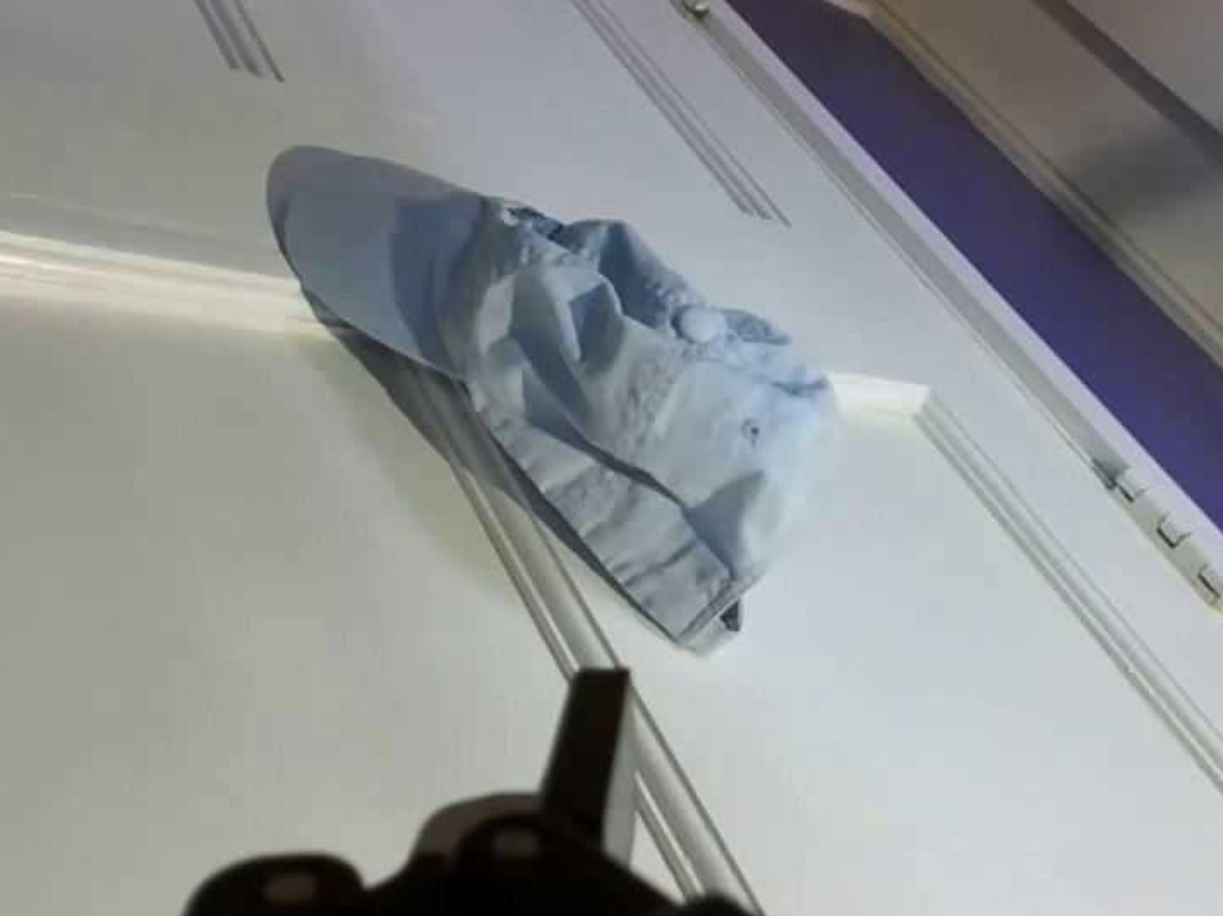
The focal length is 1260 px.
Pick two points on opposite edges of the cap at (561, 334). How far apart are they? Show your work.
True span ≈ 9.7 cm
Edge pixels: (481, 421), (646, 244)
Span in the image = √((646 − 481)² + (421 − 244)²) = 242 px
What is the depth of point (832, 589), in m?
0.588
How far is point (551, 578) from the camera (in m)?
0.477
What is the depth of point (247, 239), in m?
0.522
